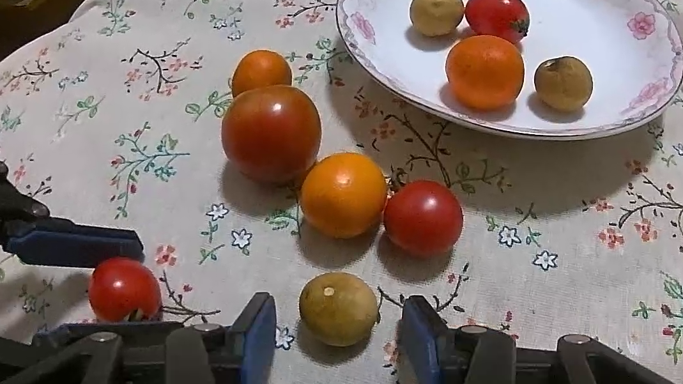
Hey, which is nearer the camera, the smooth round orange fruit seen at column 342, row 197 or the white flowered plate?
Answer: smooth round orange fruit
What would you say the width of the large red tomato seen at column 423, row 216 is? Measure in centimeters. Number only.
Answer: 2.9
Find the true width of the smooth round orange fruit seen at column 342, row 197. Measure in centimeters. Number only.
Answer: 3.1
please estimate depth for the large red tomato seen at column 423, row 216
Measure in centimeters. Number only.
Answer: 16.9
